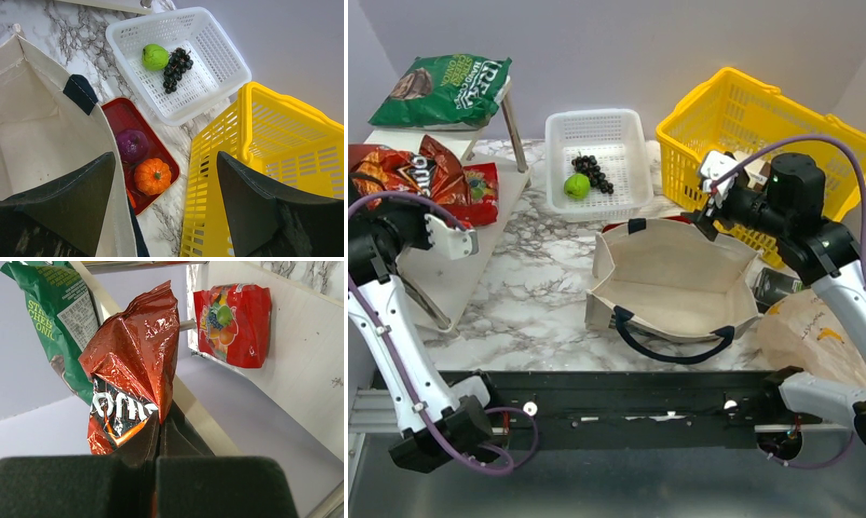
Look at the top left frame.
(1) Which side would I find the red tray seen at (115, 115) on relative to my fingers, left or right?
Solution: left
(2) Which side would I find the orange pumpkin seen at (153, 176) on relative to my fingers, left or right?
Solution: left
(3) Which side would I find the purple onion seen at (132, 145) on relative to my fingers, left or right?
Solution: left
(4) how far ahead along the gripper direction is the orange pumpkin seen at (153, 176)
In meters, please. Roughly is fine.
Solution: 0.12
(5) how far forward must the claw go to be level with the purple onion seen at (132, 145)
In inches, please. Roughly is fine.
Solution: 7
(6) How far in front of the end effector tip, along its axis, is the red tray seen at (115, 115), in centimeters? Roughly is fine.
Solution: 26
